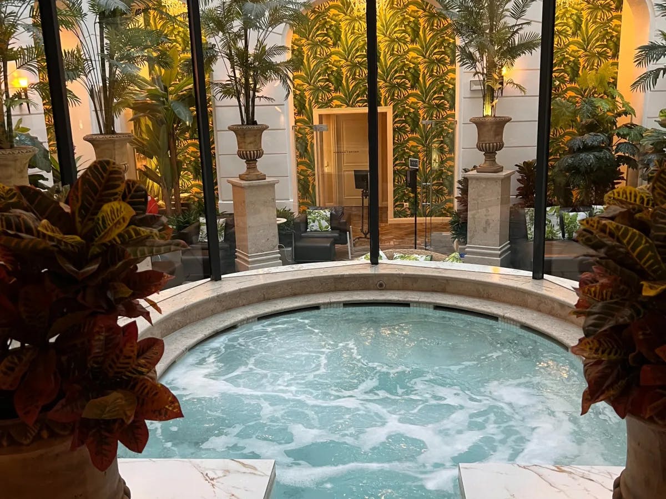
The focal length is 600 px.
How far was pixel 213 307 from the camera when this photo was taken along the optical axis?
222 inches

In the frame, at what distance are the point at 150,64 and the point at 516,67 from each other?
11.5 ft

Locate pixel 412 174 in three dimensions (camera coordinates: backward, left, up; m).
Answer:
(-6.46, -0.86, 0.81)

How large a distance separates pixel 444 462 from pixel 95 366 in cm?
239

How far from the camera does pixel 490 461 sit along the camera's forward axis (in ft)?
11.2

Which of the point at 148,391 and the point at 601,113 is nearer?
the point at 148,391

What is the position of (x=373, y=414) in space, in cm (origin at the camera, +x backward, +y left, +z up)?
(-393, -27, -108)

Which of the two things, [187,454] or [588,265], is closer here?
[187,454]

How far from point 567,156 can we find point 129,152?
4060mm

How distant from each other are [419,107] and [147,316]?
511 cm

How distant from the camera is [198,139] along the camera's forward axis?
5871 mm

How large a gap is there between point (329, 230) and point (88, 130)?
261 cm

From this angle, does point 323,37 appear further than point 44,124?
Yes

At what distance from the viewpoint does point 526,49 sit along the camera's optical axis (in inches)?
227

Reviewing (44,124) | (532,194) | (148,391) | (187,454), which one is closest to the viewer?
(148,391)

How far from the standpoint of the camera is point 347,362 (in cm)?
473

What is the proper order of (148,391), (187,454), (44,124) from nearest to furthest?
(148,391) → (187,454) → (44,124)

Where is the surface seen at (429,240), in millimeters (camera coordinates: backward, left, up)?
(-6645, -1064, 101)

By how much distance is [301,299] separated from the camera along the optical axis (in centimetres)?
596

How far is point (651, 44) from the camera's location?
5.02 meters

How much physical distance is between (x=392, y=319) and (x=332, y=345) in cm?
79

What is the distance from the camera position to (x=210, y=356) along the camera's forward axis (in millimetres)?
4898

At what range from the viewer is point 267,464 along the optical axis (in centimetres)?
221
